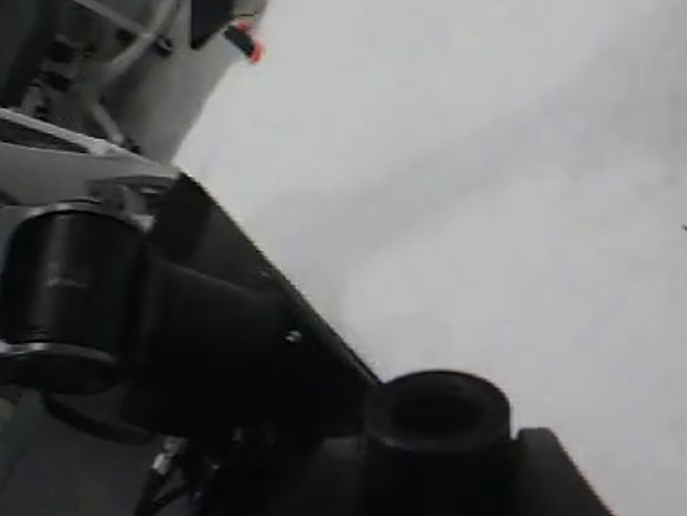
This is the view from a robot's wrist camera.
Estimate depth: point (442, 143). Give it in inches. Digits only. 19.9
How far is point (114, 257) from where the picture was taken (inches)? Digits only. 20.7
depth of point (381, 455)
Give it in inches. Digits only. 4.1
